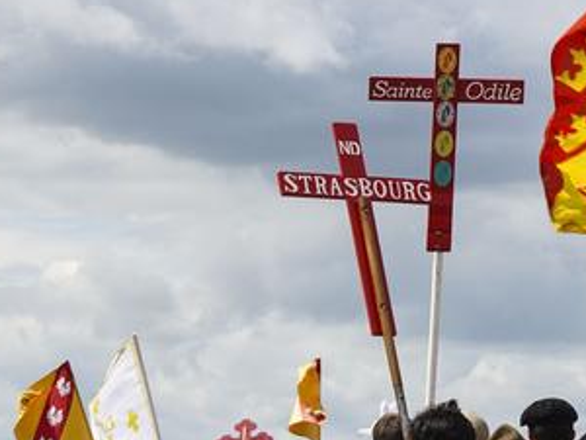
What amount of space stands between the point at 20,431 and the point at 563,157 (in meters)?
31.5

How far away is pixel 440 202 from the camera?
26.4m

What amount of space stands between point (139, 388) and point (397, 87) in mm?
18659

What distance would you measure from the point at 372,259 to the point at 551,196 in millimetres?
2905

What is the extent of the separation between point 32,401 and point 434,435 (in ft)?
139

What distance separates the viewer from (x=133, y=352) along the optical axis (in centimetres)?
4567

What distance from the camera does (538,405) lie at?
1851cm

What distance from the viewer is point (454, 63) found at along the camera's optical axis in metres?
27.0

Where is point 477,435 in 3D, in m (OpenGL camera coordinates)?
(0.79, -0.92, -19.70)

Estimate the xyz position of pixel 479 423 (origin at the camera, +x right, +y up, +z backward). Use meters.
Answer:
(0.80, -0.87, -19.83)

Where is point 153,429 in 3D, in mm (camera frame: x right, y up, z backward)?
(-1357, -2031, -44815)

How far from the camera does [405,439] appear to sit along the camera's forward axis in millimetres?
20158

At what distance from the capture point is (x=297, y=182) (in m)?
26.4

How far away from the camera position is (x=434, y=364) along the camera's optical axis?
24.6 metres

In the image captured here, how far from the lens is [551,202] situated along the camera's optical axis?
28188mm

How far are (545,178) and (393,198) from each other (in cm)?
241

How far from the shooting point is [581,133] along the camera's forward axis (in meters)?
28.5
